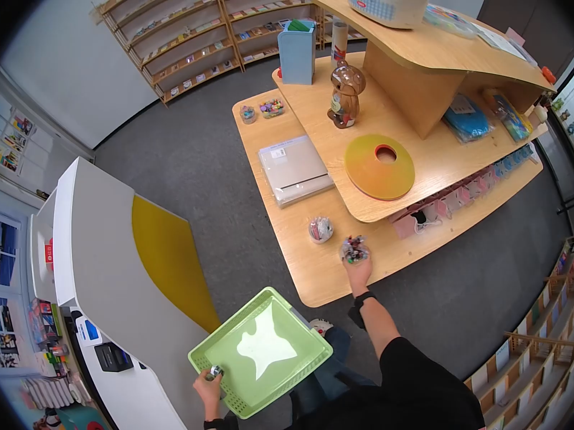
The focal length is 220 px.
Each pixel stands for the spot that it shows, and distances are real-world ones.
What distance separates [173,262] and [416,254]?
1.14 m

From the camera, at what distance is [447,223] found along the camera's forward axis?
74.4 cm

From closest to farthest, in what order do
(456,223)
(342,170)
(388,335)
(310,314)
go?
(388,335)
(342,170)
(456,223)
(310,314)

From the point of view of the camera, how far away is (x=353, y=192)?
48.6cm

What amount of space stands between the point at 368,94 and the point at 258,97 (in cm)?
59.3

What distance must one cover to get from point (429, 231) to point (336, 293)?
0.45 meters

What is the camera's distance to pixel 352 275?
59.2cm

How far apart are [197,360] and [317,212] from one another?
0.64 m

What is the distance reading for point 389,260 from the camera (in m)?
0.71

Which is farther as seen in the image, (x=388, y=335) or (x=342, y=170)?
(x=342, y=170)

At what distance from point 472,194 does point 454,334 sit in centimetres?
112.8

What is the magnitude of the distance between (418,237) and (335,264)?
346 mm

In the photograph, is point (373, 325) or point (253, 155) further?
point (253, 155)

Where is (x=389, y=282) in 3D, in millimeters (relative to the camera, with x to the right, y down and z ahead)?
(649, 423, 1239)

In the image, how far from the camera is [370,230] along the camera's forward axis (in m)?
0.75

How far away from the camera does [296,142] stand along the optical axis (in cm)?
81.0

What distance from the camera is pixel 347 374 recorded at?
54.1 centimetres

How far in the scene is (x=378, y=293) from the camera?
4.040 ft

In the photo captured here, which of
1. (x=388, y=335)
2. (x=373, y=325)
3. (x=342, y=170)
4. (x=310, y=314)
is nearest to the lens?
(x=388, y=335)

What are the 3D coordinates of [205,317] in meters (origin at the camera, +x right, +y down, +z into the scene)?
(-0.594, 0.725, 1.379)

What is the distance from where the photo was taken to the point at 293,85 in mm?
603

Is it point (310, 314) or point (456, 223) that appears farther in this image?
point (310, 314)

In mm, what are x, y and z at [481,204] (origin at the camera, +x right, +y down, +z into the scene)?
(873, -59, 705)
